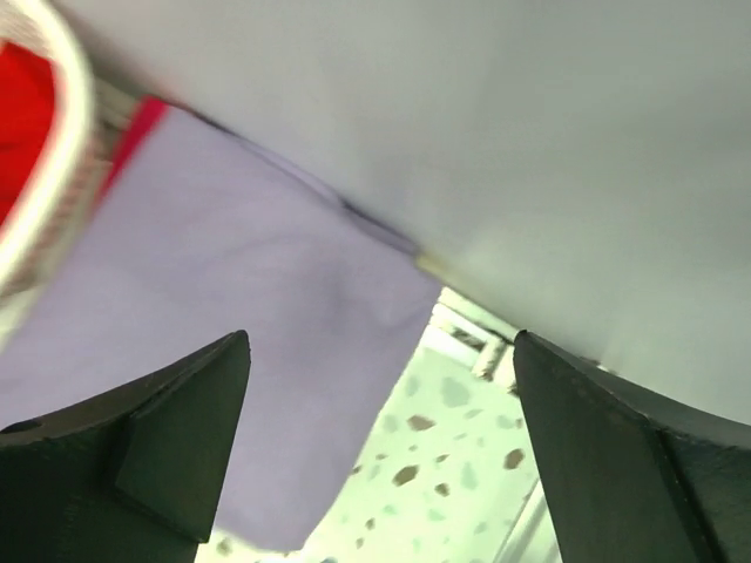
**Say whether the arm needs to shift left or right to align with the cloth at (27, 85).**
Left

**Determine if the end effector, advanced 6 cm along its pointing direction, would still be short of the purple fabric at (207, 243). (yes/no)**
Yes

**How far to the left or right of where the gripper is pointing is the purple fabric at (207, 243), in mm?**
121 mm to the left

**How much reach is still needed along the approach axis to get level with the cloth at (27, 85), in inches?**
8.6 in

